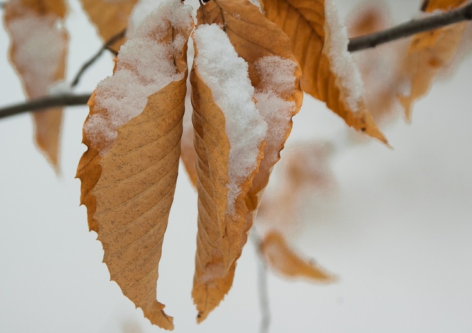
- How much distance separates the camera from the dried brown leaf located at 137,183?
- 17.7 centimeters
- The dried brown leaf located at 137,183 and the withered leaf located at 214,200: distance?
- 2.5 centimeters
- how far the spot at pixel 160,172 from the curled dry leaf located at 220,160
- 2.5 centimeters
